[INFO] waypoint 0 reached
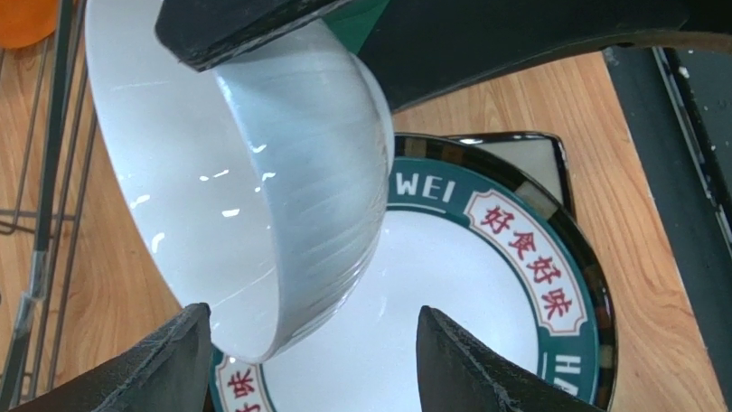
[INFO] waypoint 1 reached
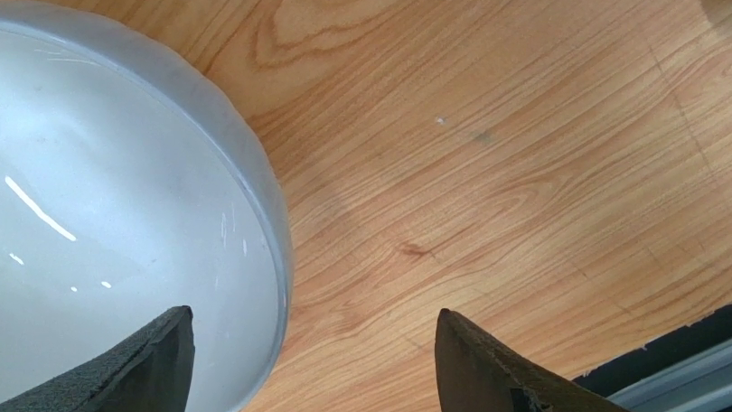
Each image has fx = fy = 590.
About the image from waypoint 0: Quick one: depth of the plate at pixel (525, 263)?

Its depth is about 31.6 cm.

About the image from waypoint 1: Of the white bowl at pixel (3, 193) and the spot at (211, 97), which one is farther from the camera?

The white bowl at pixel (3, 193) is deeper.

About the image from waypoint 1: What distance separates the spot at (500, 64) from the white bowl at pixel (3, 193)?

The distance is about 14.9 cm.

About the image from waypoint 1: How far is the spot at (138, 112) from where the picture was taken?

Depth: 16.5 cm.

